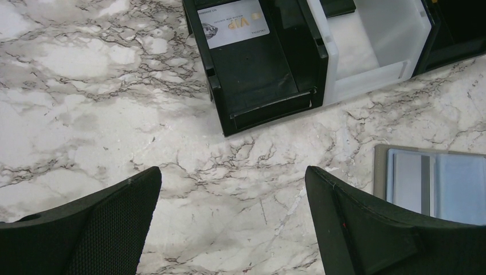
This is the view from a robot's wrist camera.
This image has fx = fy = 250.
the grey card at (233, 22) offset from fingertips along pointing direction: 23.7 cm
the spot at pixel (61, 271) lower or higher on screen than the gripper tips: lower
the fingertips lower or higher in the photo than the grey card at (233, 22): lower
